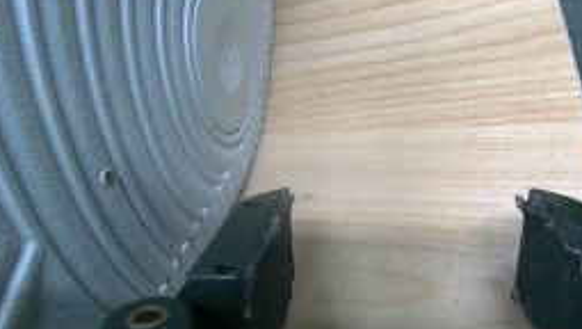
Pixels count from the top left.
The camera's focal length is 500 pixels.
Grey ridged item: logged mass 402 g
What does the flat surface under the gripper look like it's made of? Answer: It looks like wood, or a wood-grain laminate.
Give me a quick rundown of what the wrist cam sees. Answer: A light wood-grain surface fills most of the view, with a dark area at the far right edge. A large grey piece with curved concentric ridges takes up the left side. Two worn black gripper fingers reach in from the bottom, spread apart.
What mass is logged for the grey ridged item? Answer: Its logged mass is 402 g.
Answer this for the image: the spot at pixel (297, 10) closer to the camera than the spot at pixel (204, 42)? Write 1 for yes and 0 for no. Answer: 0
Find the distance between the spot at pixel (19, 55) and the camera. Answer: 6.8 cm
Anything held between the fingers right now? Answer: No, nothing between them
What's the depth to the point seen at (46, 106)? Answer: 7.2 cm
